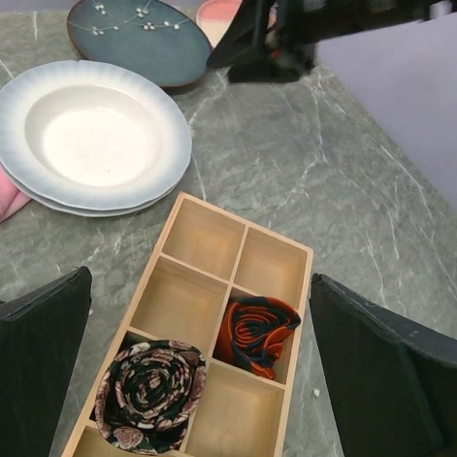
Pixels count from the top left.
Side of the white plate at (85, 133) with respect to the end effector: left or right? -> left
If the hand keeps moving straight where it points, how far until the fingertips are level with the wooden tray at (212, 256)? Roughly is fine. -> Close to 18 cm.
Robot self-check: advance 14 cm in gripper direction; still short of the white plate at (85, 133)? -> Yes.
